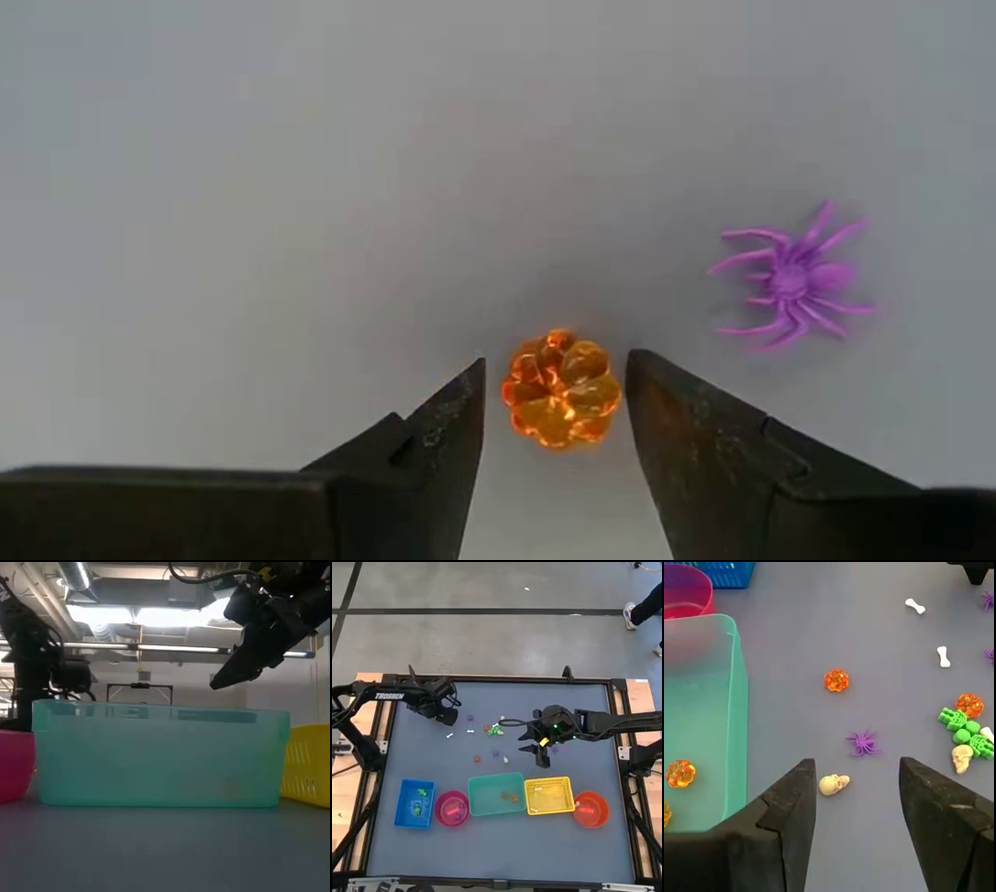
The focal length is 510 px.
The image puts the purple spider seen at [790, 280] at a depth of 9.6 cm.
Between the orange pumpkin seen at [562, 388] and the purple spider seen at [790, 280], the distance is 4.8 cm.
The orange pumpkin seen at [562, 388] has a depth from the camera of 9.9 cm.
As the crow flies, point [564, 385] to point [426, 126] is 5.8 cm.
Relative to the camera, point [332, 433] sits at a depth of 11.4 cm.
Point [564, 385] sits 9.9 cm from the camera.
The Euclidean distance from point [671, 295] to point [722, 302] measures 1.0 cm.
